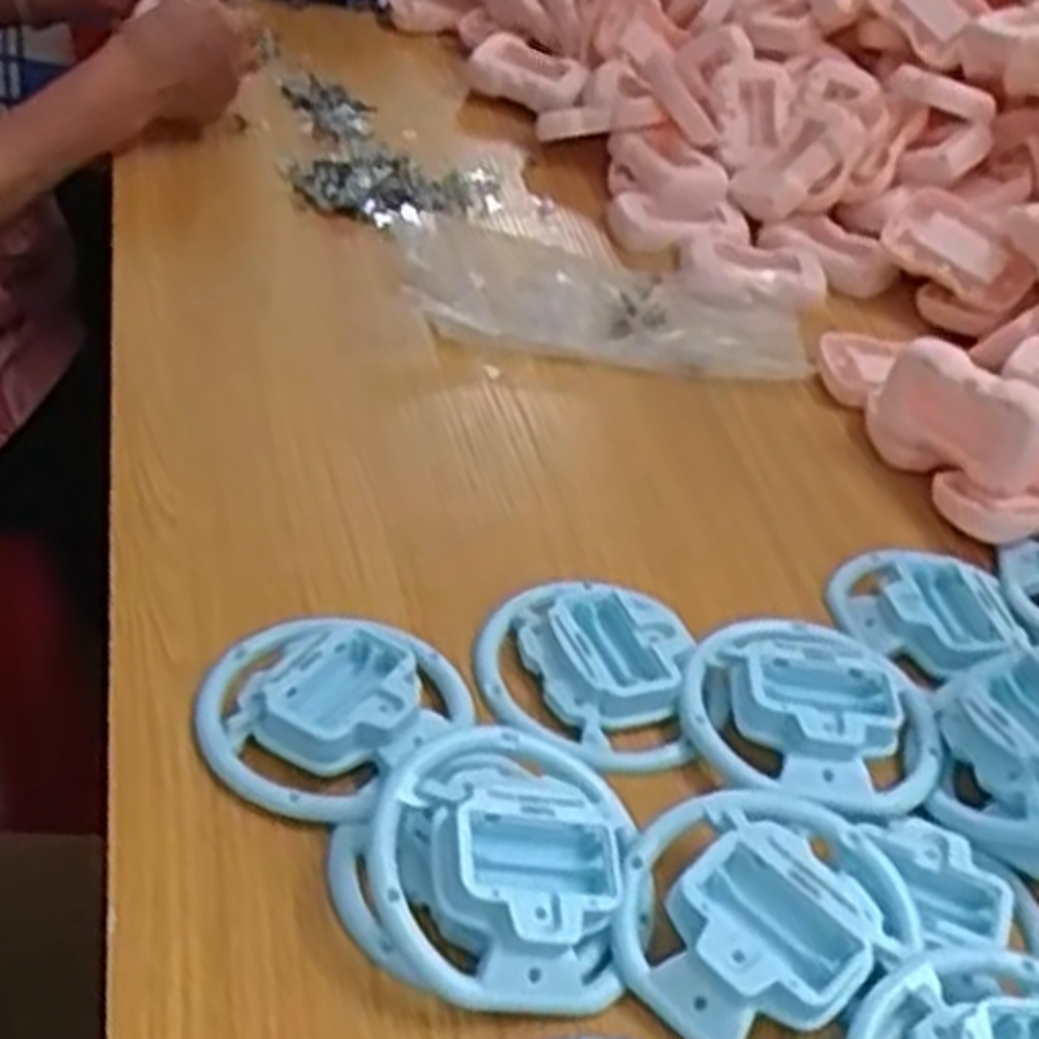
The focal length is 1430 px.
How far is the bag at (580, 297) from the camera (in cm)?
82.3
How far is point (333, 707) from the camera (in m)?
0.534
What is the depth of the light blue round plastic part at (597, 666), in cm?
58.7
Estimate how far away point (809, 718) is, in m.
0.565
